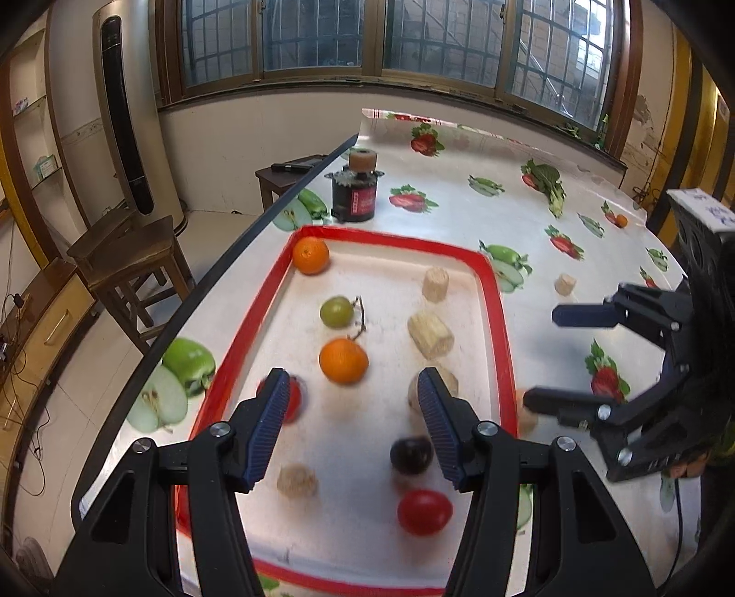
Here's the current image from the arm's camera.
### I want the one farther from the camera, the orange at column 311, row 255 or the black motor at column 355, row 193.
The black motor is further away.

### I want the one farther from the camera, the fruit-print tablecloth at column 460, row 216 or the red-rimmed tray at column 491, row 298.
The fruit-print tablecloth is further away.

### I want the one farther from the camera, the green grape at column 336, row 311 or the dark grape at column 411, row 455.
The green grape is further away.

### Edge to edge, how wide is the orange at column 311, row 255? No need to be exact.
I'd put it at 4 cm.

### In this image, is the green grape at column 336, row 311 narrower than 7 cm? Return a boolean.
true

